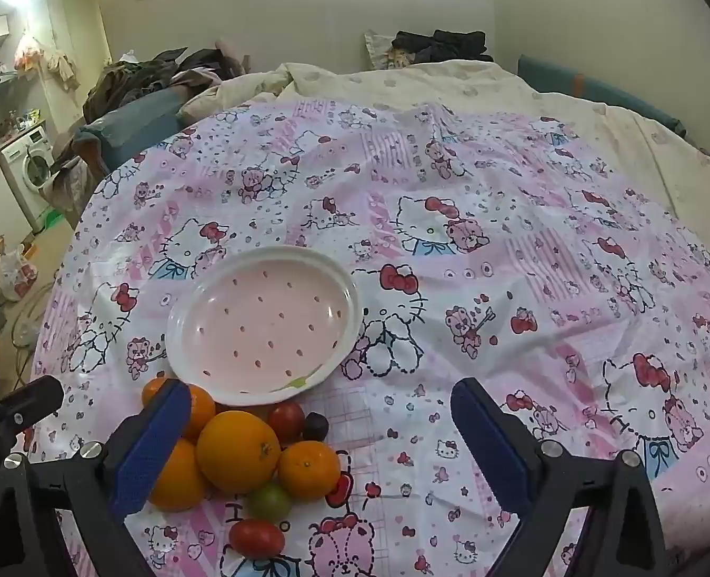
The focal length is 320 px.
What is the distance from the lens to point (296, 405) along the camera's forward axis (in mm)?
242

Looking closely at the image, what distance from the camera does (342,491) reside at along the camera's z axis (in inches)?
7.85

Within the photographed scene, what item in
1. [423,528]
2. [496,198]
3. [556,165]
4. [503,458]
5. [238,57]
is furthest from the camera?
[238,57]

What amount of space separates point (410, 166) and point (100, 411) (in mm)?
542

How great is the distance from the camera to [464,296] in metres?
0.316

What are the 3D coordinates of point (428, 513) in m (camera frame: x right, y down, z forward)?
(0.053, 0.147, 0.174)

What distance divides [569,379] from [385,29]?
166.6 centimetres

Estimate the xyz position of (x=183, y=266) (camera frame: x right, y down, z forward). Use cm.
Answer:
(-21.9, -2.9, 37.6)

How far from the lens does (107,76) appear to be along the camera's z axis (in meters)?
0.565

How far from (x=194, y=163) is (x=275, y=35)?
1128 millimetres

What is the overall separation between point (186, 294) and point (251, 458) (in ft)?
0.693

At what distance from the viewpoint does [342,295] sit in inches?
12.94

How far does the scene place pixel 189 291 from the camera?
1.074 feet

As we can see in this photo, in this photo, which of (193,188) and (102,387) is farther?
(193,188)

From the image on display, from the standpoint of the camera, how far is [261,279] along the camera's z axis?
365 millimetres

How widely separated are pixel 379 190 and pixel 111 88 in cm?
85.1

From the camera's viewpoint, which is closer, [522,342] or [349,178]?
[522,342]

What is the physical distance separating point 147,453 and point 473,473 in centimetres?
21.2

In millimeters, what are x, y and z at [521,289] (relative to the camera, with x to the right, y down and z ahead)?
(176, 1, 311)

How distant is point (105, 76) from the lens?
563 mm

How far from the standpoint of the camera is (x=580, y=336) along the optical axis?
26.4 centimetres

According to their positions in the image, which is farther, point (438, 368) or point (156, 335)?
point (156, 335)

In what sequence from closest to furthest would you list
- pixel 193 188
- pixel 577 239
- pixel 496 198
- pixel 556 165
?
1. pixel 577 239
2. pixel 496 198
3. pixel 193 188
4. pixel 556 165
